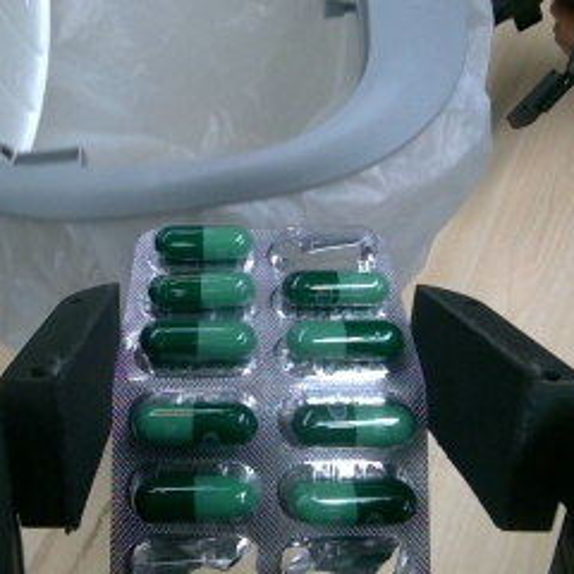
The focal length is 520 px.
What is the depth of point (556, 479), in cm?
7.1
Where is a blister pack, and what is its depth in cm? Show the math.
Location: (269, 395)
Edges: (113, 399), (424, 399)
Apparent size = 424 - 113 = 311 px
True size ~ 5.2 cm
Distance = focal length * true size / apparent size = 520 * 5.2 / 311 = 8.7 cm
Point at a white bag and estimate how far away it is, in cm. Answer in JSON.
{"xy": [192, 60], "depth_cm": 27.9}
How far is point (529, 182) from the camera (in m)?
0.424
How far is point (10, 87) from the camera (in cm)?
18.8
